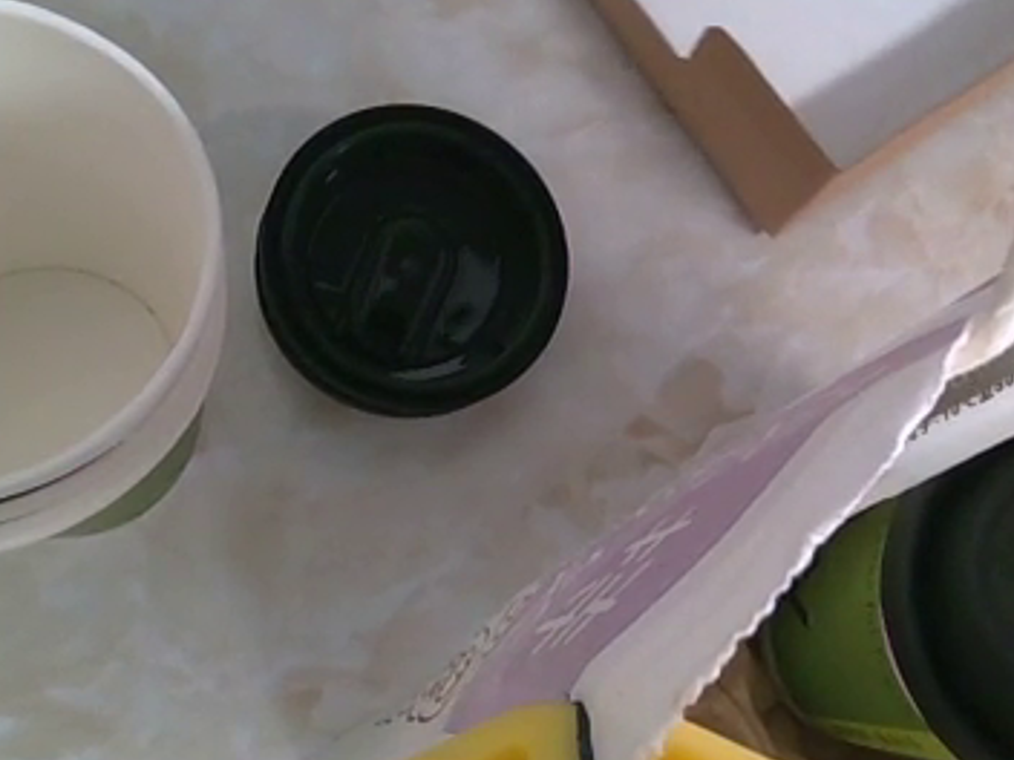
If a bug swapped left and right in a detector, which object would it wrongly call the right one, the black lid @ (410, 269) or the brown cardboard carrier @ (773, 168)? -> The black lid.
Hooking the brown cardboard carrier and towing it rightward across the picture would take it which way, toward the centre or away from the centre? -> Away from the centre.
